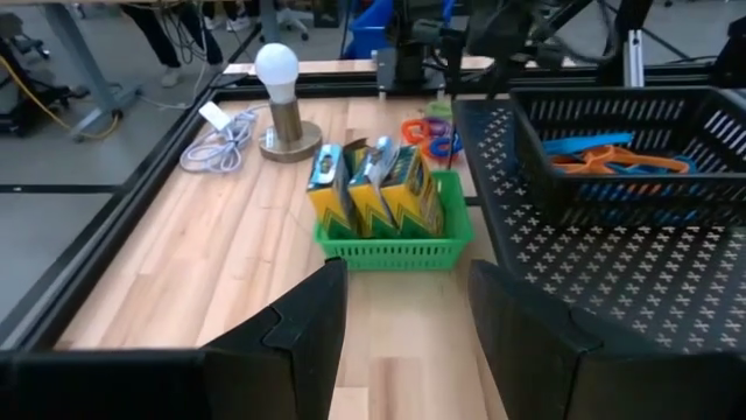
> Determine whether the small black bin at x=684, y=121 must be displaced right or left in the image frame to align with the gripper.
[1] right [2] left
[2]
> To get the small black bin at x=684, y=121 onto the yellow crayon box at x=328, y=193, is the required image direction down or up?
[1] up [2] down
[2]
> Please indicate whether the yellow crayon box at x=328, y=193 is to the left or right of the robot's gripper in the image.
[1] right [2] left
[2]
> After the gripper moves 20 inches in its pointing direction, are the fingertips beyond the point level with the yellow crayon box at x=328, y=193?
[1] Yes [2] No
[1]
